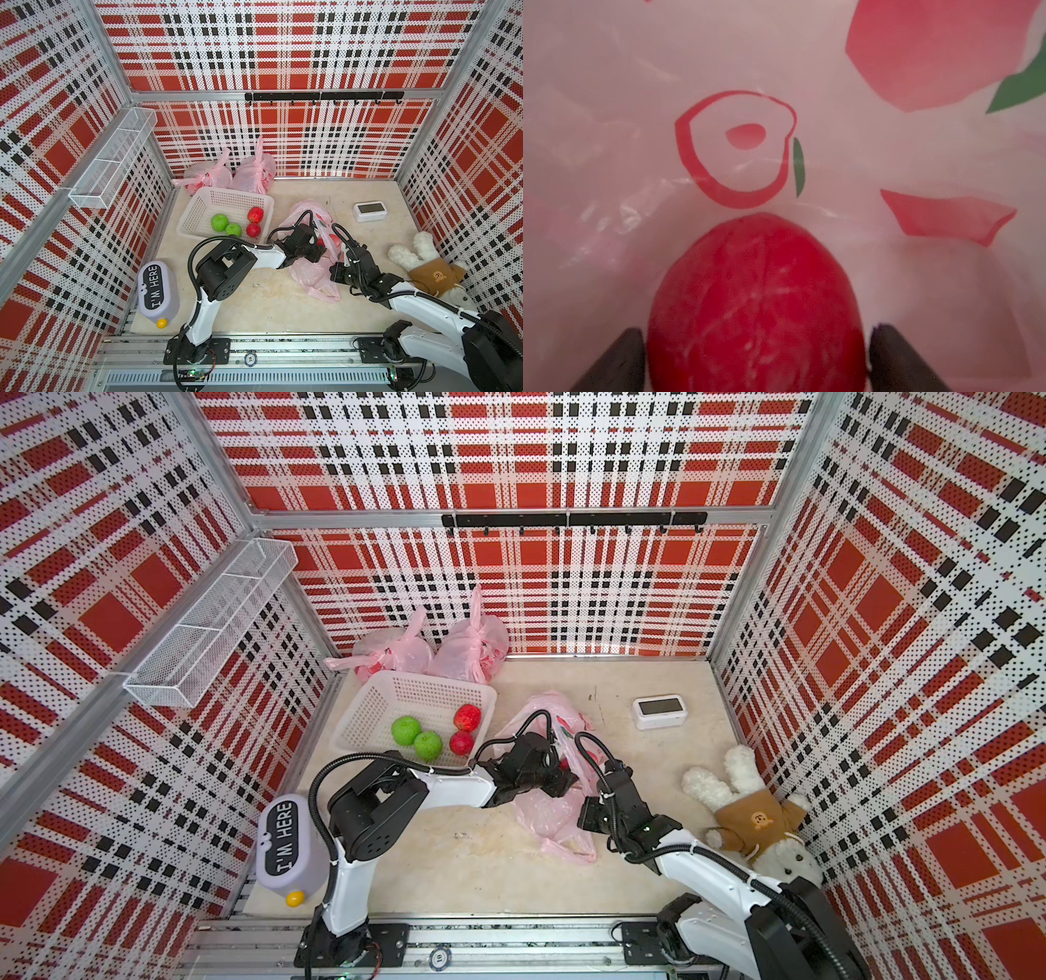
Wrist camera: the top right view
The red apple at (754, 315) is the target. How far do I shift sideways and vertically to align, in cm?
0.0 cm left; 1.9 cm up.
